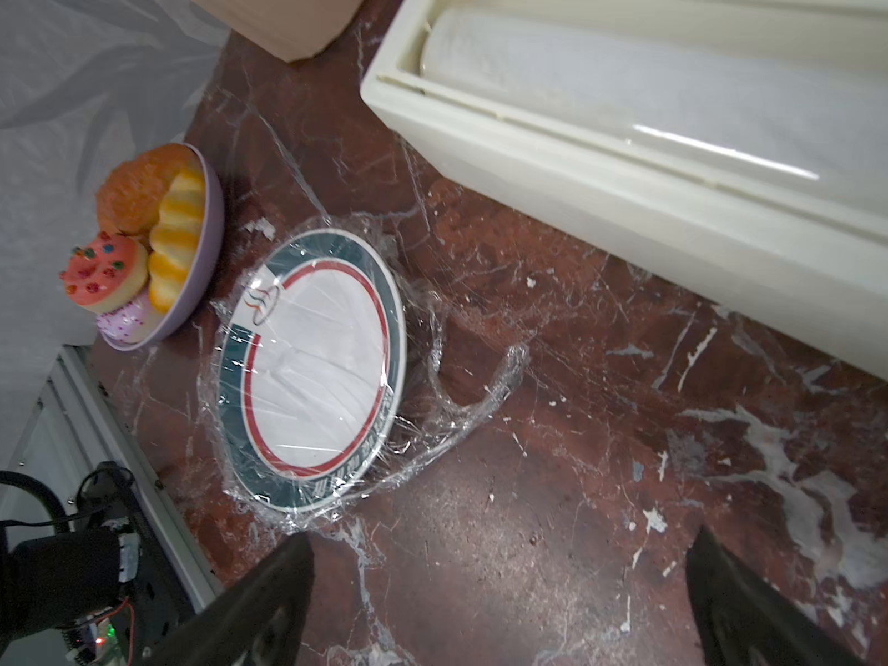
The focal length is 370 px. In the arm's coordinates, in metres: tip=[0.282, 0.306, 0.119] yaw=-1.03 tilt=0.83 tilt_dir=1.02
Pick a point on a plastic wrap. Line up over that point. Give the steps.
Plastic wrap: pixel (329, 412)
Spot straight below the gripper: (592, 497)
Offset right in the picture ≈ -0.175 m
Offset up in the picture ≈ 0.040 m
Picture right, in the arm's axes = (cos(yaw), sin(yaw)) = (cos(-1.03), sin(-1.03)) = (0.515, -0.857)
Picture up, in the arm's axes = (-sin(yaw), cos(yaw)) = (0.857, 0.515)
Move = offset right × picture right + offset up × picture up = -0.175 × (0.515, -0.857) + 0.040 × (0.857, 0.515) = (-0.056, 0.171) m
Goal = tip + move = (0.282, 0.306) + (-0.056, 0.171) = (0.226, 0.477) m
Length of the move = √((-0.056)² + 0.171²) = 0.180 m
Already lined up (within 0.02 m)? 0.180 ≥ 0.02, so no
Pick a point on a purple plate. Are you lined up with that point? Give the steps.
Purple plate: pixel (200, 276)
Spot straight below the gripper: (592, 497)
Offset right in the picture ≈ -0.328 m
Offset up in the picture ≈ 0.153 m
Picture right, in the arm's axes = (cos(yaw), sin(yaw)) = (cos(-1.03), sin(-1.03)) = (0.515, -0.857)
Picture up, in the arm's axes = (-sin(yaw), cos(yaw)) = (0.857, 0.515)
Move = offset right × picture right + offset up × picture up = -0.328 × (0.515, -0.857) + 0.153 × (0.857, 0.515) = (-0.038, 0.360) m
Goal = tip + move = (0.282, 0.306) + (-0.038, 0.360) = (0.244, 0.666) m
Length of the move = √((-0.038)² + 0.360²) = 0.362 m
Lined up (within 0.02 m)? 0.362 ≥ 0.02, so no
